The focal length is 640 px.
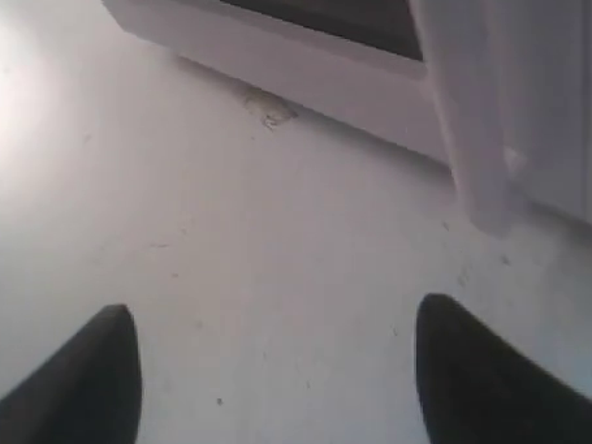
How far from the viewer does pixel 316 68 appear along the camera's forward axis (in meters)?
0.327

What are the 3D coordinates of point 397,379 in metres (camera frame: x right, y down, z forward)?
(0.017, 0.026, 0.112)

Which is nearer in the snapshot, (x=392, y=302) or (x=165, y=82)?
(x=392, y=302)

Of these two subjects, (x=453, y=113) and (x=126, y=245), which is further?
(x=126, y=245)

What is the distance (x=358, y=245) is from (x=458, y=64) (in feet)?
0.436

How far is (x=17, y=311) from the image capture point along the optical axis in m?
0.365

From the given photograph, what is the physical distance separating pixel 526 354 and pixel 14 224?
0.309 m

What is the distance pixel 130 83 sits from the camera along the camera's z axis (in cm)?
46.0

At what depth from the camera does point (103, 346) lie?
9.8 centimetres

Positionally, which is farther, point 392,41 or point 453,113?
point 392,41

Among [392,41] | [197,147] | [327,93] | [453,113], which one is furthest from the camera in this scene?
[197,147]

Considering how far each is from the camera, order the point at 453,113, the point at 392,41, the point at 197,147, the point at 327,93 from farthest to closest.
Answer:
1. the point at 197,147
2. the point at 327,93
3. the point at 392,41
4. the point at 453,113

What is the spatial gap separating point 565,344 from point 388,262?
3.34 inches

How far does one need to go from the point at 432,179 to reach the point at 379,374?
0.111 meters

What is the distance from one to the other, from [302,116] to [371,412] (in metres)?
0.187

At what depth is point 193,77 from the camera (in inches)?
17.54

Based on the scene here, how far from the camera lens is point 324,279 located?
1.076 ft

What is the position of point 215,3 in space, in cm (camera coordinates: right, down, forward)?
(-4.6, -12.6, 36.1)

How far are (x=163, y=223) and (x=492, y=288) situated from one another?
186 millimetres

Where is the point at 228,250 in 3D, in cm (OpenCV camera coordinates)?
(-3.7, 1.6, 35.3)

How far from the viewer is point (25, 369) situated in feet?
1.121

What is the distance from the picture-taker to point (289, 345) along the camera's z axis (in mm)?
312

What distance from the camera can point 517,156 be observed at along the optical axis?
26.5 cm
